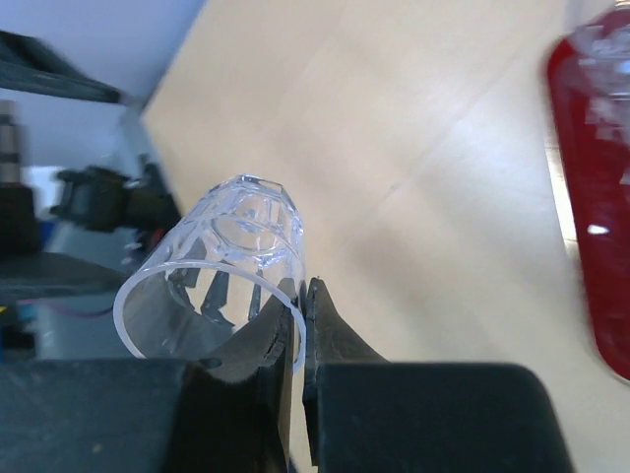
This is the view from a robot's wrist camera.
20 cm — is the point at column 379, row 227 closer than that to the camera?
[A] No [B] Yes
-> A
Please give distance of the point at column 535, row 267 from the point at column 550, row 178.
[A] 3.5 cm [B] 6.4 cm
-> B
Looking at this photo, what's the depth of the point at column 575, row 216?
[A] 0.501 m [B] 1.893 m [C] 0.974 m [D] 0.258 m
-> D
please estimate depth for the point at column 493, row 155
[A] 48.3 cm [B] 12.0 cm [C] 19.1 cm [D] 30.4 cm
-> D
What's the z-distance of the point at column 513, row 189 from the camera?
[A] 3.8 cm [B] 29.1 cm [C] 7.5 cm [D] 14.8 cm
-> B
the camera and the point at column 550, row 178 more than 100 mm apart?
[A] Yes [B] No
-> A
